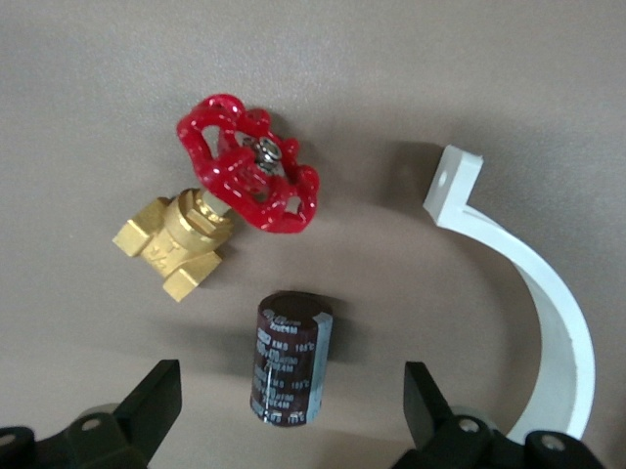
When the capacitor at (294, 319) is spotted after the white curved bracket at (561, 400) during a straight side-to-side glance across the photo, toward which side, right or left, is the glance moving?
left
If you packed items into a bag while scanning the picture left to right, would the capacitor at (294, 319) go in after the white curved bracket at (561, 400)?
no
